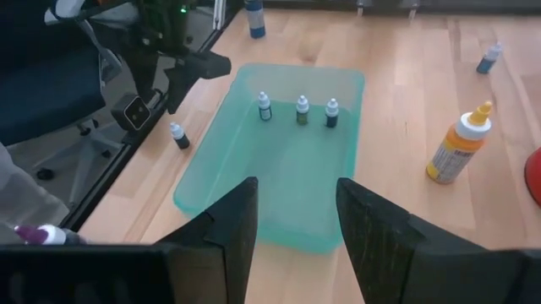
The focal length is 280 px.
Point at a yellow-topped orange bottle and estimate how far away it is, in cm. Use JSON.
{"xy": [462, 143], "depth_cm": 28.3}
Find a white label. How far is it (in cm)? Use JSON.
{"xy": [450, 160], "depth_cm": 30.6}
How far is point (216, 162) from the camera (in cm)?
38.1
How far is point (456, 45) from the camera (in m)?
0.511
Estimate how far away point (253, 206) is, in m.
0.091
